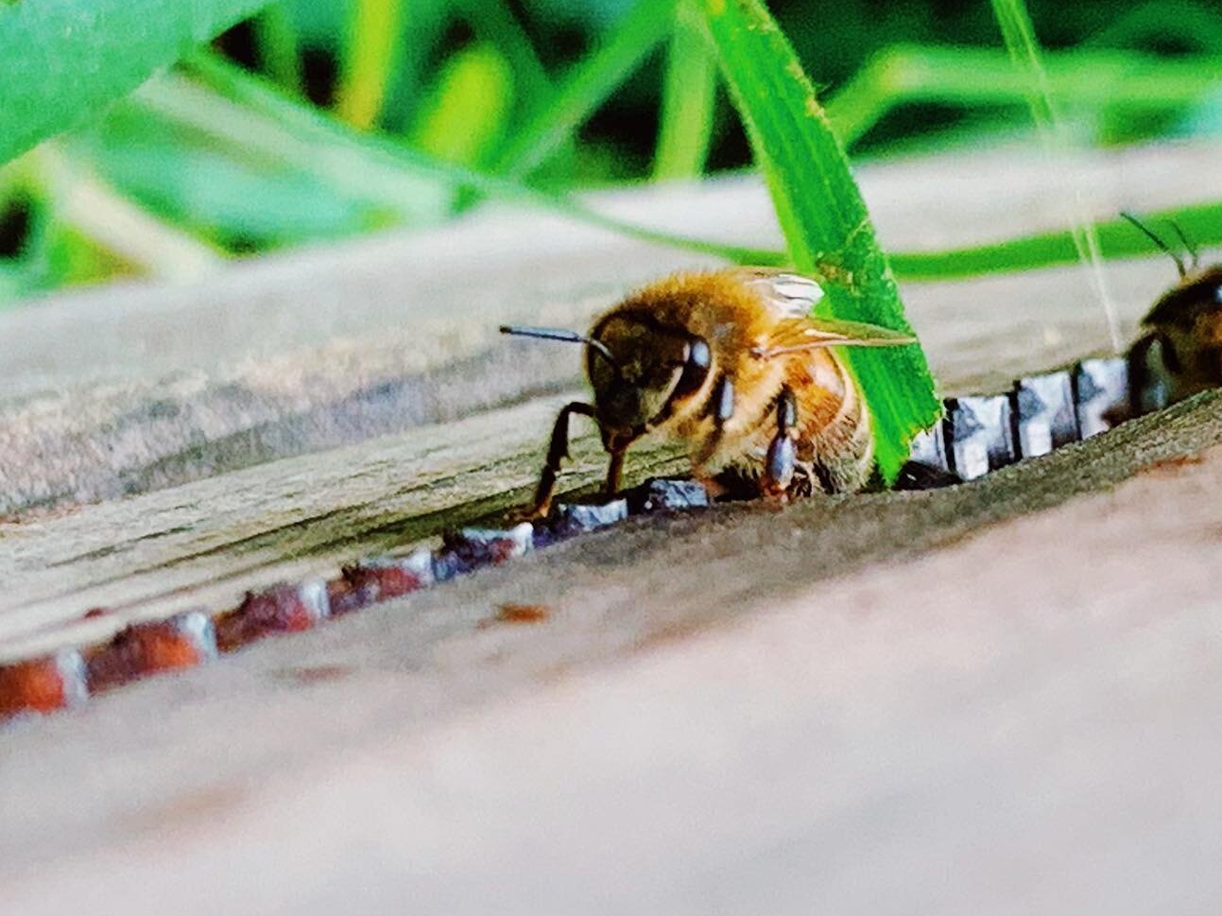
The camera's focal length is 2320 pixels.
1. Tell me the distance between the camera and the golden brown bee near x=726, y=383. Roughly is fine. Tell me briefly.
Depth: 7 cm.
